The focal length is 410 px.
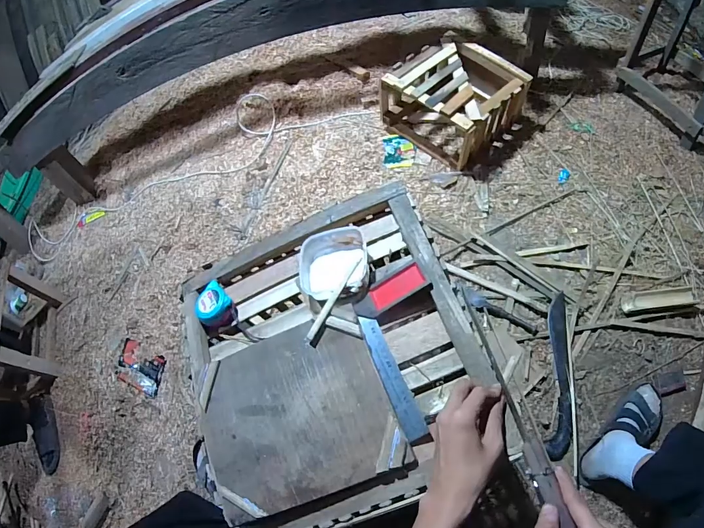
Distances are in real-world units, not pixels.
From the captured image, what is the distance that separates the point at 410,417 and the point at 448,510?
0.135 meters

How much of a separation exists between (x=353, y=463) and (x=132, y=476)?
0.892m

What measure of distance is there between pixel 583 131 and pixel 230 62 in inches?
51.38

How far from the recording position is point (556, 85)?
1.181 meters

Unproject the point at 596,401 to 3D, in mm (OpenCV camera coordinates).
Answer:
(519, 294, 719)

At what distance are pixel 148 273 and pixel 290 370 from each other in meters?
0.915

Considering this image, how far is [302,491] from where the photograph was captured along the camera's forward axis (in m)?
0.409

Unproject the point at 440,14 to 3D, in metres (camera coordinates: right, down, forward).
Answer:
(0.248, -0.944, 1.292)

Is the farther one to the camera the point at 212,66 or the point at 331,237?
the point at 212,66

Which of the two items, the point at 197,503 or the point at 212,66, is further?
the point at 212,66

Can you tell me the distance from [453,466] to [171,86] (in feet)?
5.763

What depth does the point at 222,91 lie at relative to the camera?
1399 mm

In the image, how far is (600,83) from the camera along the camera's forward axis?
1196 mm

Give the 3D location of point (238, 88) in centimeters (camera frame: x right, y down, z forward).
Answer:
(-46.1, -64.8, 138.2)

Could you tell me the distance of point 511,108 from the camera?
103.8 centimetres

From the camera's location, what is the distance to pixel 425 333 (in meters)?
0.501

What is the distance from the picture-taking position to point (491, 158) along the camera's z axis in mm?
1077

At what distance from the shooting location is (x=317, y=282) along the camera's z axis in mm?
563

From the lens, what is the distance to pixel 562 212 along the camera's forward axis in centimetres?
93.8

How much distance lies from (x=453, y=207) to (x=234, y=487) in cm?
83.1
